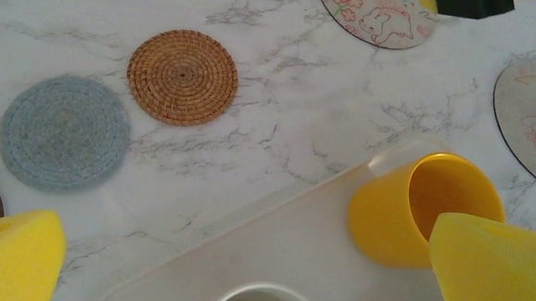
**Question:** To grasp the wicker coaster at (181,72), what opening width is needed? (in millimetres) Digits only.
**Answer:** 106

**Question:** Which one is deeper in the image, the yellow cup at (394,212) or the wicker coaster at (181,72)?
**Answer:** wicker coaster

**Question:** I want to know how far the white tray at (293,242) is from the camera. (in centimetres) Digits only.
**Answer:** 32.0

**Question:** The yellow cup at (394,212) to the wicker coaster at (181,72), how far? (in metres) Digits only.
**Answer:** 0.227

